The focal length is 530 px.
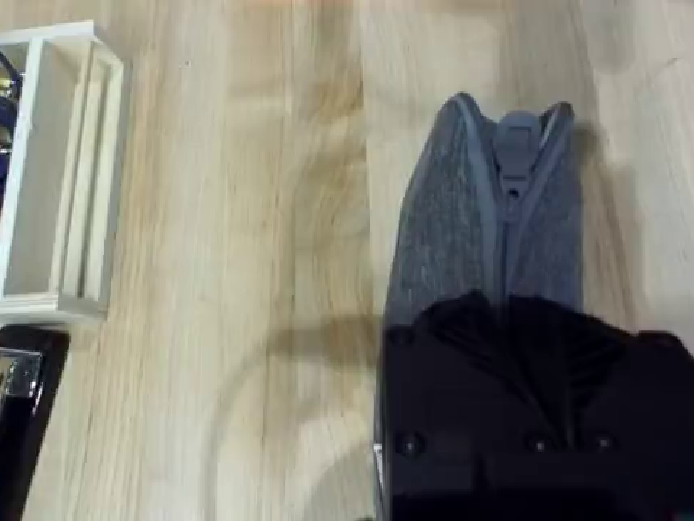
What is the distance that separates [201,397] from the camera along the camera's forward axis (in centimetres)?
30.1

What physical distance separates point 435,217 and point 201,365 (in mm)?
174

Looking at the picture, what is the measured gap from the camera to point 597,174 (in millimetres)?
288

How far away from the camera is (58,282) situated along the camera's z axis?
30.2 cm

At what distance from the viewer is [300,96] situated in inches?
13.39

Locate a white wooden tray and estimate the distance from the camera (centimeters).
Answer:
(51, 172), 33.4 centimeters

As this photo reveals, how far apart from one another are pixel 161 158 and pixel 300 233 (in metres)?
0.110

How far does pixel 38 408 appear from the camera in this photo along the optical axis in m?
0.310

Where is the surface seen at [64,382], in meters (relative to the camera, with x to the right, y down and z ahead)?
(-0.168, 0.073, 0.320)

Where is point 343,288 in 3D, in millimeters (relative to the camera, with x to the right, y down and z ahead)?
(-2, 16, 301)

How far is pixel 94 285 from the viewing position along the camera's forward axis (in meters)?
0.322

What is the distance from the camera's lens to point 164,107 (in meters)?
0.359

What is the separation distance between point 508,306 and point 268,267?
166mm

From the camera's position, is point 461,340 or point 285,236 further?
point 285,236

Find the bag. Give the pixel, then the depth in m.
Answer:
(493, 217), 0.192 m

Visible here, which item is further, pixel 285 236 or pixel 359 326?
pixel 285 236

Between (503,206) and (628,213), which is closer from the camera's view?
(503,206)

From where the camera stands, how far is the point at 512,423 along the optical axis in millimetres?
128

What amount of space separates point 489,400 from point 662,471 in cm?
4.1
